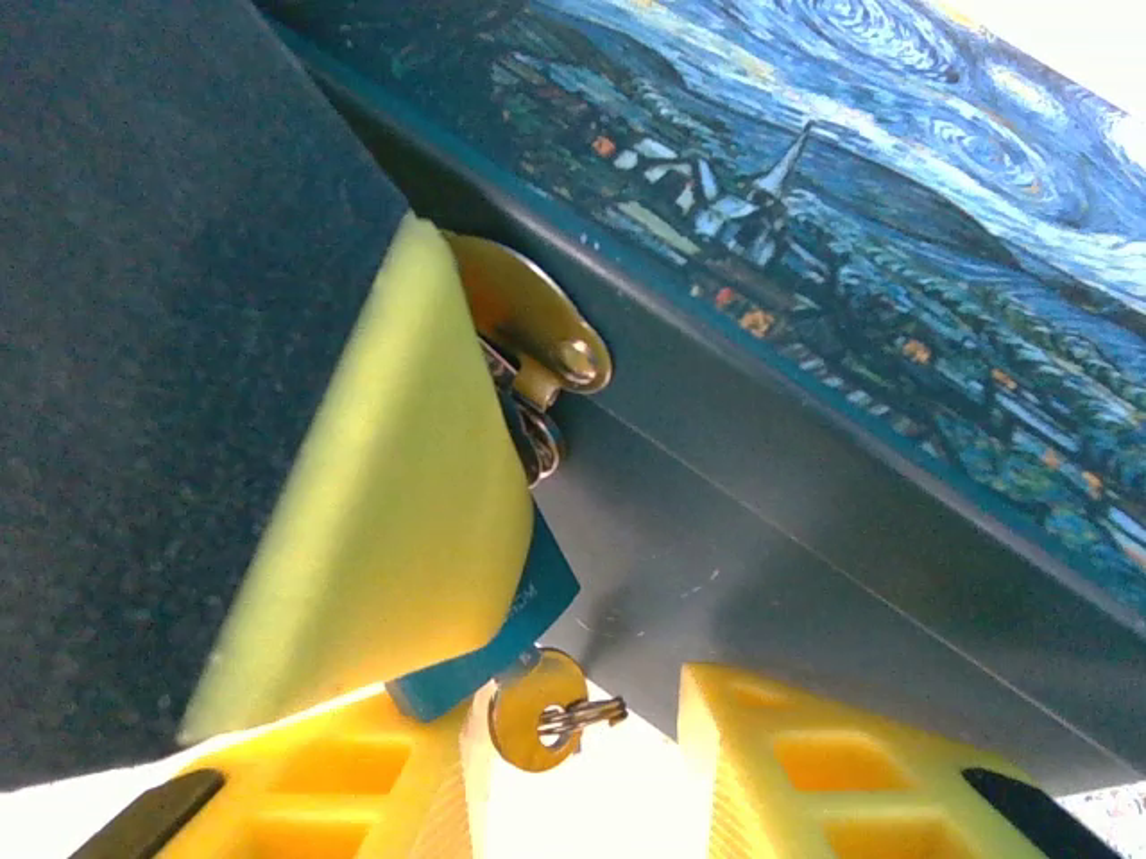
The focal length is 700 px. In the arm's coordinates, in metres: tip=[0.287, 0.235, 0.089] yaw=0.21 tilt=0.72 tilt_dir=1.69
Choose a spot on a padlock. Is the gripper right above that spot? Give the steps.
Padlock: pixel (521, 627)
Where the gripper would land: (586, 696)
Error right in the picture ≈ -0.008 m
Error up in the picture ≈ 0.009 m
Picture right, in the arm's axes = (cos(yaw), sin(yaw)) = (cos(0.21), sin(0.21)) = (0.978, 0.208)
Picture up, in the arm's axes = (-sin(yaw), cos(yaw)) = (-0.208, 0.978)
Move = error right × picture right + error up × picture up = -0.008 × (0.978, 0.208) + 0.009 × (-0.208, 0.978) = (-0.010, 0.007) m
New position = tip + move = (0.287, 0.235) + (-0.010, 0.007) = (0.277, 0.242) m
Distance to move = √((-0.010)² + 0.007²) = 0.012 m
Lined up (within 0.02 m)? 0.012 < 0.02, so yes
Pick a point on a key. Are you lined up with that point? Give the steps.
Key: pixel (532, 711)
Where the gripper would land: (586, 696)
Error right in the picture ≈ -0.007 m
Error up in the picture ≈ 0.000 m
Picture right, in the arm's axes = (cos(yaw), sin(yaw)) = (cos(0.21), sin(0.21)) = (0.978, 0.208)
Picture up, in the arm's axes = (-sin(yaw), cos(yaw)) = (-0.208, 0.978)
Move = error right × picture right + error up × picture up = -0.007 × (0.978, 0.208) + 0.000 × (-0.208, 0.978) = (-0.007, -0.001) m
New position = tip + move = (0.287, 0.235) + (-0.007, -0.001) = (0.280, 0.234) m
Distance to move = √((-0.007)² + (-0.001)²) = 0.007 m
Lined up (within 0.02 m)? 0.007 < 0.02, so yes
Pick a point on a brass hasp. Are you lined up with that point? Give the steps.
Brass hasp: pixel (547, 342)
Where the gripper would land: (586, 696)
Error right in the picture ≈ -0.006 m
Error up in the picture ≈ 0.035 m
Picture right, in the arm's axes = (cos(yaw), sin(yaw)) = (cos(0.21), sin(0.21)) = (0.978, 0.208)
Picture up, in the arm's axes = (-sin(yaw), cos(yaw)) = (-0.208, 0.978)
Move = error right × picture right + error up × picture up = -0.006 × (0.978, 0.208) + 0.035 × (-0.208, 0.978) = (-0.013, 0.033) m
New position = tip + move = (0.287, 0.235) + (-0.013, 0.033) = (0.274, 0.268) m
Distance to move = √((-0.013)² + 0.033²) = 0.035 m
Lined up (within 0.02 m)? 0.035 ≥ 0.02, so no
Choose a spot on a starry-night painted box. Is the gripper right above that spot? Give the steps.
Starry-night painted box: pixel (860, 199)
Where the gripper would land: (586, 696)
Error right in the picture ≈ 0.029 m
Error up in the picture ≈ 0.053 m
Picture right, in the arm's axes = (cos(yaw), sin(yaw)) = (cos(0.21), sin(0.21)) = (0.978, 0.208)
Picture up, in the arm's axes = (-sin(yaw), cos(yaw)) = (-0.208, 0.978)
Move = error right × picture right + error up × picture up = 0.029 × (0.978, 0.208) + 0.053 × (-0.208, 0.978) = (0.017, 0.058) m
New position = tip + move = (0.287, 0.235) + (0.017, 0.058) = (0.304, 0.293) m
Distance to move = √(0.017² + 0.058²) = 0.060 m
Lined up (within 0.02 m)? 0.060 ≥ 0.02, so no
